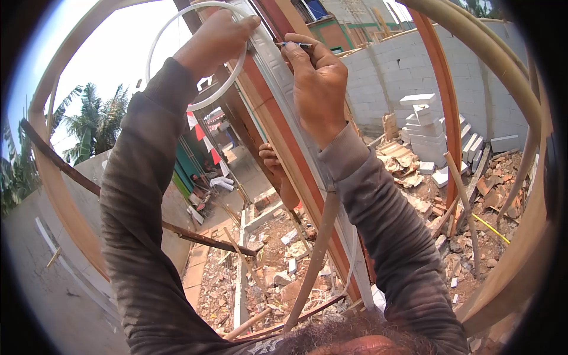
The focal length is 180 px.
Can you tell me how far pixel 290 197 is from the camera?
68.2cm

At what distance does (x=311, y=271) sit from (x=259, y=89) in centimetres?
42.1

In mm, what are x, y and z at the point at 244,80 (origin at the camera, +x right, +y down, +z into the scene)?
(-76, -205, 340)

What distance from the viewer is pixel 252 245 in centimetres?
257.7

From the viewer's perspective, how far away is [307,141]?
294 mm

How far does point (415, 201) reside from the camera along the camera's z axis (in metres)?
1.859

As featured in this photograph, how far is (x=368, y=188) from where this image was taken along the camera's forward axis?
0.711 ft

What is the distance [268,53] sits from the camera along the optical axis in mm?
240

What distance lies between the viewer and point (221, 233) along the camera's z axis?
4.047 meters

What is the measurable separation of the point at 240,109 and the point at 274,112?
37.0 centimetres

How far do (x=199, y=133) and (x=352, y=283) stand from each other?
4076 mm

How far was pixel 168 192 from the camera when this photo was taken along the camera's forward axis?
4132mm

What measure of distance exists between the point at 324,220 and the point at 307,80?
260 mm

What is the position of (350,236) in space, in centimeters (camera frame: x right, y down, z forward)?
(16.1, 13.3, 38.3)

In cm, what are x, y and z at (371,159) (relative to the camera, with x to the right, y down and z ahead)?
(11.5, -2.4, 21.0)

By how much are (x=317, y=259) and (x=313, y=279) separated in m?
0.073

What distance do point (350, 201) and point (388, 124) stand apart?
11.172 feet

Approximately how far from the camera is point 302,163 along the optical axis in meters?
0.415
